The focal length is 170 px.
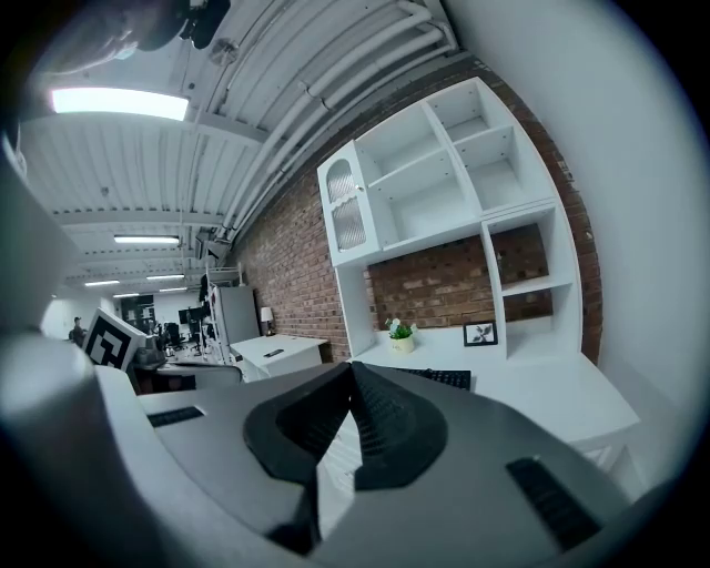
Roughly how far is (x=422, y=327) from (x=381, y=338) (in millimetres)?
263

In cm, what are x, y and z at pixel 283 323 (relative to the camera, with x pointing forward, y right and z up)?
(195.1, -87.7, -52.0)

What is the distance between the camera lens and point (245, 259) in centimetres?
269.8

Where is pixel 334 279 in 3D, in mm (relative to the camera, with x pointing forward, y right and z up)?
(1362, -164, 19)

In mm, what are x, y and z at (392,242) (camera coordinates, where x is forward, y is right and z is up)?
(833, 192, 199)

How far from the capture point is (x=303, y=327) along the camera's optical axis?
1689mm

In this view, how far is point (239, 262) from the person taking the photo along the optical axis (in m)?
2.990

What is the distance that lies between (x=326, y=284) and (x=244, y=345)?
1186 mm

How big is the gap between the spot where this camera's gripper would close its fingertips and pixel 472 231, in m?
0.754

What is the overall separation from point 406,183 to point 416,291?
59.1cm

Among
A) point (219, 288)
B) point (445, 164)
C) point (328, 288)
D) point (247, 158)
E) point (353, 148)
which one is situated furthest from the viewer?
point (219, 288)

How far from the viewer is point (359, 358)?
0.847 meters

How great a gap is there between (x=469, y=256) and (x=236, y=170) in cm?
266.9

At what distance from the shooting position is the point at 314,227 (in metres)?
1.482

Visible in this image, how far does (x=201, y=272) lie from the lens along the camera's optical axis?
3.132m

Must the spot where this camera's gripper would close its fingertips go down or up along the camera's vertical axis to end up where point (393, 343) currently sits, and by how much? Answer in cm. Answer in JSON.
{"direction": "down", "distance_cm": 26.8}

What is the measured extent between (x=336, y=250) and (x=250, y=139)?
158.9cm

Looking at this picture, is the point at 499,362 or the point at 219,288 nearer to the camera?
the point at 499,362

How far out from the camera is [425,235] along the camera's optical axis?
24.15 inches

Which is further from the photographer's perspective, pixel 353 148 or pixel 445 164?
pixel 353 148

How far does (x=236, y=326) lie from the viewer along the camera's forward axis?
2087 mm

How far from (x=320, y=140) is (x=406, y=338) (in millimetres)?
1822

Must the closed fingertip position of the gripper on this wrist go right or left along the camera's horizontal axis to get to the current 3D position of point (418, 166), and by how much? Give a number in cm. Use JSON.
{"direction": "right", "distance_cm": 28.8}

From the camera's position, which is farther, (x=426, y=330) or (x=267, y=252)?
(x=267, y=252)

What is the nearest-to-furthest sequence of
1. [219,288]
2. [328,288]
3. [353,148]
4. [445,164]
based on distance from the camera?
[445,164] < [353,148] < [328,288] < [219,288]

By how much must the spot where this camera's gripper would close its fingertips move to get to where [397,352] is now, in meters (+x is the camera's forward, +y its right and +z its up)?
(0.697, 0.227, -0.309)

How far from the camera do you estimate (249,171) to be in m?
1.399
